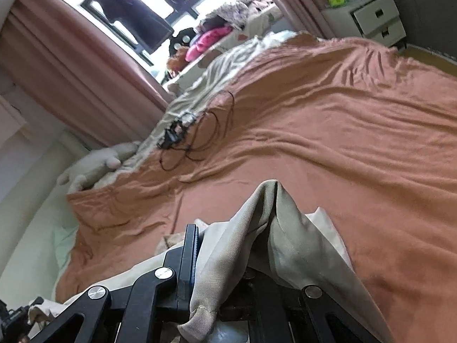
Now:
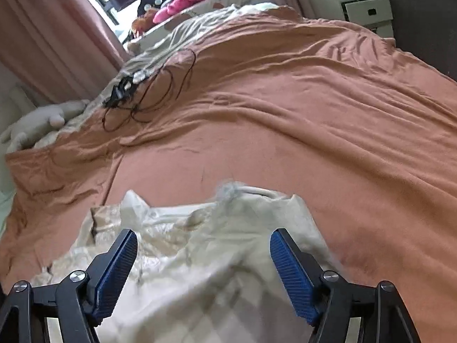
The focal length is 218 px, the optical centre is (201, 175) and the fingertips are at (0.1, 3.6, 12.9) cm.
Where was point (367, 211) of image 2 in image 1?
[371, 214]
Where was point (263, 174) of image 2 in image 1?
[300, 197]
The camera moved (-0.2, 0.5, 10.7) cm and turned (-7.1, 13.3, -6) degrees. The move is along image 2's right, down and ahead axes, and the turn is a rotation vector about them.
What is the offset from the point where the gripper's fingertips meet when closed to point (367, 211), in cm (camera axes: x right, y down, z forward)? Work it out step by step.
In image 1: (371, 214)
Lens distortion: too large to triangulate
Estimated depth ≈ 18.2 cm
Right of the camera ≈ 18.0 cm
Down from the camera ≈ 3.8 cm
Offset = (right, down, depth) - fingertips = (18.0, 3.8, 18.2) - (0.1, 3.6, 12.9) = (17.9, 0.2, 5.3) cm
Would the fingertips close on that exact spot? no
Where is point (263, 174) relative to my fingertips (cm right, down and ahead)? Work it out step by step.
In image 1: (300, 197)
Lens distortion: too large to triangulate
Estimated depth ≈ 29.3 cm
Right of the camera ≈ 8.7 cm
Down from the camera ≈ -0.2 cm
Offset = (right, down, depth) - fingertips = (8.7, -0.2, 29.3) - (0.1, 3.6, 12.9) = (8.6, -3.8, 16.4) cm
Would the fingertips close on that exact spot? no
